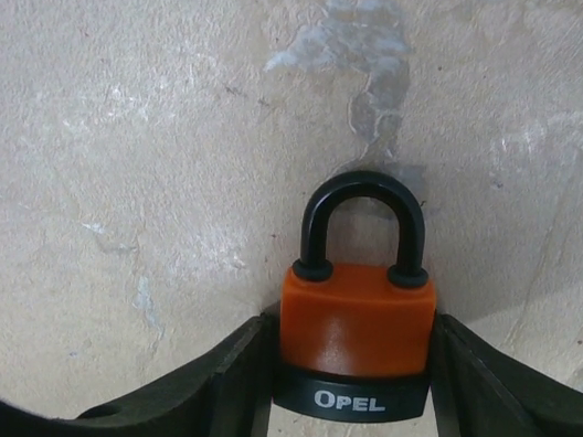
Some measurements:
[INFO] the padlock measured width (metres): 0.041
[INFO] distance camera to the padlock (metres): 0.125
